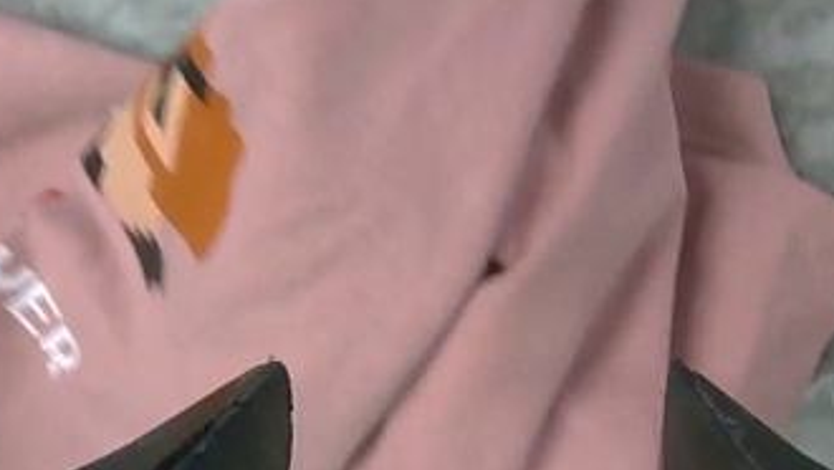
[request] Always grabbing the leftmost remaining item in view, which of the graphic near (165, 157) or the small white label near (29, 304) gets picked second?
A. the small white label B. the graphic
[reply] B.
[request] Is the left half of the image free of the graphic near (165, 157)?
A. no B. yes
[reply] A.
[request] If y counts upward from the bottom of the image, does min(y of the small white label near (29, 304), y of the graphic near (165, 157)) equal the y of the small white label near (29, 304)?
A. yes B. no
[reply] A.
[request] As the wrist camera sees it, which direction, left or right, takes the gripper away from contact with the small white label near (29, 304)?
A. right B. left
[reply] A.
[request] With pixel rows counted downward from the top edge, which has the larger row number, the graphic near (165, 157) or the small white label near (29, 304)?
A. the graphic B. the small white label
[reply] B.
